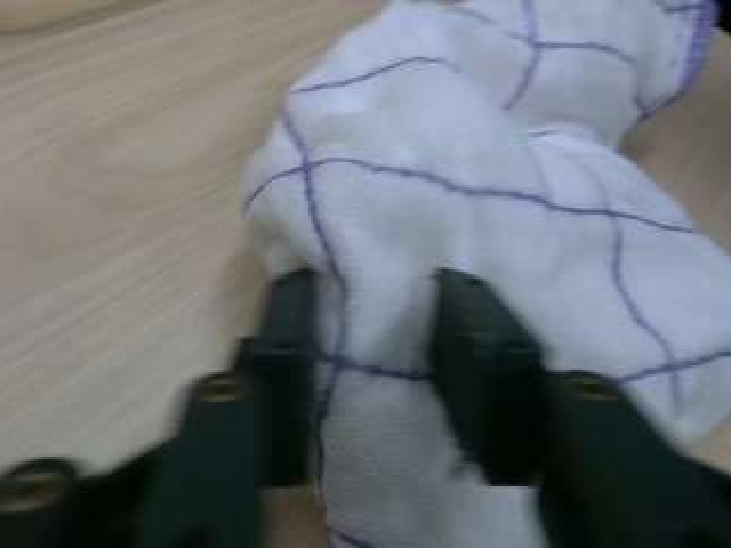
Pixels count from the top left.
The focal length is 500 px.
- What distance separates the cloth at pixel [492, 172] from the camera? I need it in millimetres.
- Roughly 120 millimetres.
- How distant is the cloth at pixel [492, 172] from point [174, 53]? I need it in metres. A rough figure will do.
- Roughly 0.13 metres.
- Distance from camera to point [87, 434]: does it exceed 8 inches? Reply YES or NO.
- NO.
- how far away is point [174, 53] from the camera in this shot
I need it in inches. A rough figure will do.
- Roughly 7 inches.
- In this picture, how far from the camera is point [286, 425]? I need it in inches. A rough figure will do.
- Roughly 3 inches.
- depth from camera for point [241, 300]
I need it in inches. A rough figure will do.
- Roughly 5 inches.
